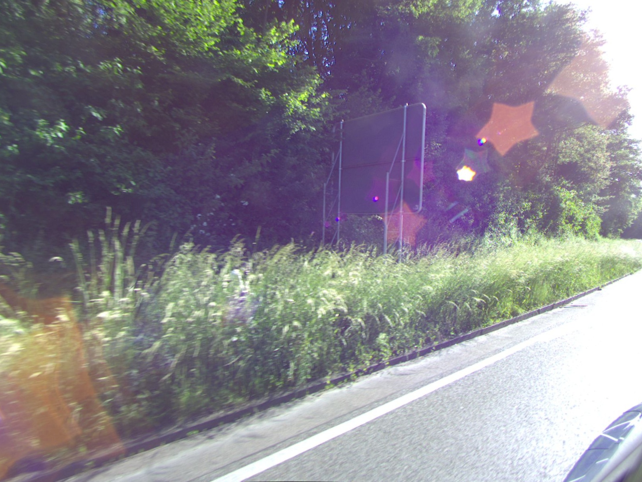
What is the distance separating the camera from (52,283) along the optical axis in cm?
403

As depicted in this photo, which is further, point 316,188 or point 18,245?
point 316,188

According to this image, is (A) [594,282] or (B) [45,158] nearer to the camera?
(B) [45,158]

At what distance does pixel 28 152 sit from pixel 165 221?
239 cm

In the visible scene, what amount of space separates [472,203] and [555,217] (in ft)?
42.7

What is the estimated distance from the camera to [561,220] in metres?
27.1

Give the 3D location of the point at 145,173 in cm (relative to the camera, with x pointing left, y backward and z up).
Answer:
(294, -644, 108)

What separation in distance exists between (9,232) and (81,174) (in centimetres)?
156

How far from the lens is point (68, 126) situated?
5695mm

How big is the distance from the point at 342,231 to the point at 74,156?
21.7ft

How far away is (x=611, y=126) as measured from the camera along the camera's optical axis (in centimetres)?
2361

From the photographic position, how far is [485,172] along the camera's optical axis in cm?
1820

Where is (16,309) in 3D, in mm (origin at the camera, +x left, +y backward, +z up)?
(3252, -4043, -708)

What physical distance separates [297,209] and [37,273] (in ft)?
19.3

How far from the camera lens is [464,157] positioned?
58.9 ft

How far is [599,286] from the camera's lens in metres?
13.3

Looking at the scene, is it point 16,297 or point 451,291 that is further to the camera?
point 451,291

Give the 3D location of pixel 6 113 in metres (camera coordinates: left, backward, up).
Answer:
(4.37, -5.23, 1.70)

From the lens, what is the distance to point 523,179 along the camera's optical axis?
26.1 metres

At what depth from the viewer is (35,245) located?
5.43 m

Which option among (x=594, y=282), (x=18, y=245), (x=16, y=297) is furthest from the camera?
(x=594, y=282)

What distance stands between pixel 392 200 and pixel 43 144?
20.7ft

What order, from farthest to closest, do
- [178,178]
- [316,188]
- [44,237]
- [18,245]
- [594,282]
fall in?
[594,282]
[316,188]
[178,178]
[44,237]
[18,245]
